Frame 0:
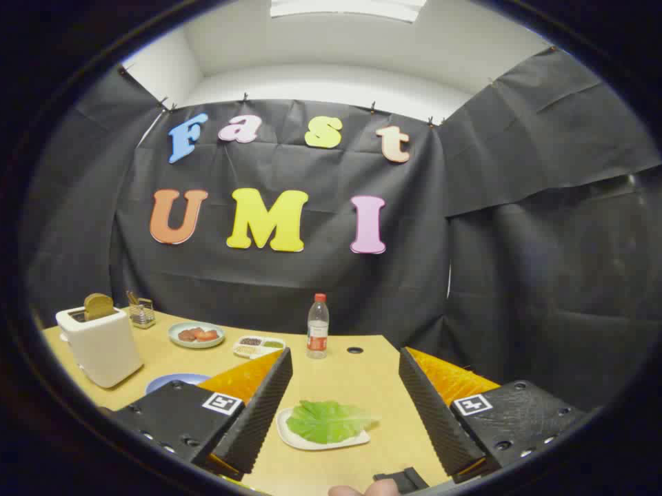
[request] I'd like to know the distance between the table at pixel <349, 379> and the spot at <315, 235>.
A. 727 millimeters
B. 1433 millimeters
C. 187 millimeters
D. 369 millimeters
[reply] A. 727 millimeters
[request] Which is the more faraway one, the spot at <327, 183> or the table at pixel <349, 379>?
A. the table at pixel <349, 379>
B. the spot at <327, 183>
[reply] B. the spot at <327, 183>
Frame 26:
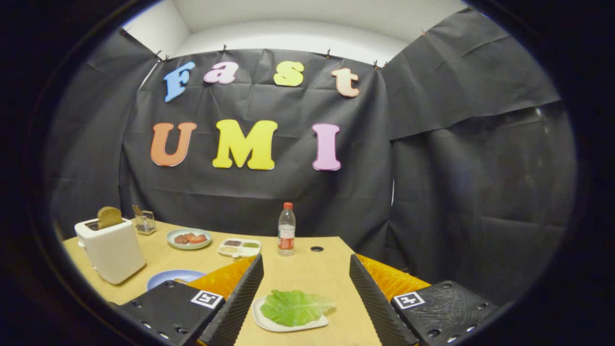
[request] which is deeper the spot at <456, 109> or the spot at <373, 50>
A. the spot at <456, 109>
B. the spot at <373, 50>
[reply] B. the spot at <373, 50>
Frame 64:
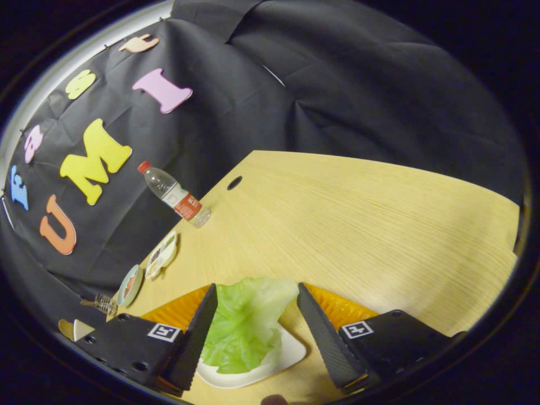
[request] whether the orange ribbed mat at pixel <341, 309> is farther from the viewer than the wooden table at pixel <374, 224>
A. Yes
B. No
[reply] B. No
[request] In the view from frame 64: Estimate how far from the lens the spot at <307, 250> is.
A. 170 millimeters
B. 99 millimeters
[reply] A. 170 millimeters
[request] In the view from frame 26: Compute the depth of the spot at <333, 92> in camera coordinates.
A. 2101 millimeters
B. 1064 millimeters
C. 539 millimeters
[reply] B. 1064 millimeters
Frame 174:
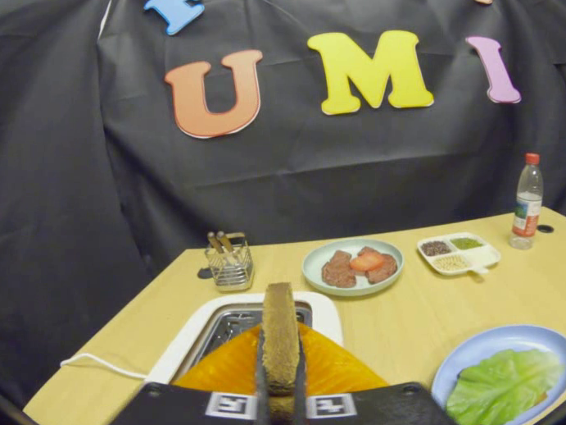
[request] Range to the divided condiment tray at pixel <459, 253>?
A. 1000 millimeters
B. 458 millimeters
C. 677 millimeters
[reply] B. 458 millimeters
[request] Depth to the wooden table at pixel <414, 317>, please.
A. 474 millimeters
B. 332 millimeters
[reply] B. 332 millimeters
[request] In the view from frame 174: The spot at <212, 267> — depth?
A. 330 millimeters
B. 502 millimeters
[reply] B. 502 millimeters
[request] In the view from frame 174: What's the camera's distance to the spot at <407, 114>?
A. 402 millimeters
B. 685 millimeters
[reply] B. 685 millimeters
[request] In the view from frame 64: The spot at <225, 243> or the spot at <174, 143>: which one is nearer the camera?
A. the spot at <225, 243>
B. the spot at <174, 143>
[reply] A. the spot at <225, 243>
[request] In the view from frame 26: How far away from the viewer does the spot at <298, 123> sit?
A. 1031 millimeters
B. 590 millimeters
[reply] A. 1031 millimeters
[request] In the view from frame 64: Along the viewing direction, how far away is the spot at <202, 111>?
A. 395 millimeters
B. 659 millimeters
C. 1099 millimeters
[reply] B. 659 millimeters
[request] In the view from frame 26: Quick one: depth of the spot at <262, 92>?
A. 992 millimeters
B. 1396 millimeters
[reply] A. 992 millimeters
